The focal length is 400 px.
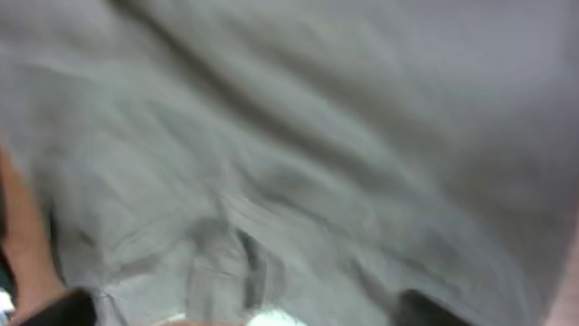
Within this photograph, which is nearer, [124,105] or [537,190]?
[537,190]

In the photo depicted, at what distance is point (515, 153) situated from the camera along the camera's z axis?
21.4 cm

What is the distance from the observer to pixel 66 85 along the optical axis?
380 mm

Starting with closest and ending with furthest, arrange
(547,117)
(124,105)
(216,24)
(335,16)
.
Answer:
(547,117), (335,16), (216,24), (124,105)

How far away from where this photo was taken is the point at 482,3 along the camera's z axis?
0.674 ft

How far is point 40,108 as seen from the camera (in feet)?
1.347

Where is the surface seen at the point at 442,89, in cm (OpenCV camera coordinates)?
(8.0, -3.9, 22.2)

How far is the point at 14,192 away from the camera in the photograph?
482 millimetres

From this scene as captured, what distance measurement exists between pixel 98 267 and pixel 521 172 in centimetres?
40.0

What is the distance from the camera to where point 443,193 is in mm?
234

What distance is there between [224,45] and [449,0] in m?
0.145

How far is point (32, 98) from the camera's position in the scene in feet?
1.356

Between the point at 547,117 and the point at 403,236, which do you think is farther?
the point at 403,236

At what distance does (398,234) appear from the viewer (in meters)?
0.249

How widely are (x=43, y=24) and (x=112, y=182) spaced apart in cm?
17.7

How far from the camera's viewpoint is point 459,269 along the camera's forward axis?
0.240 meters

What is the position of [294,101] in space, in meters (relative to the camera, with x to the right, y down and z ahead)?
(0.002, -0.040, 0.264)

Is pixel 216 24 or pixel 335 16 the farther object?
pixel 216 24

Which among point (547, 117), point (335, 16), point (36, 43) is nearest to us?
point (547, 117)

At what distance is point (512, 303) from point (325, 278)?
107 mm

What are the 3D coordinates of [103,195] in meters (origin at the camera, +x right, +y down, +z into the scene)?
(-0.188, 0.033, 0.386)

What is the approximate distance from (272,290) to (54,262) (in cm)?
32.2

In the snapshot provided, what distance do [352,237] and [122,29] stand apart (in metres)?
0.251
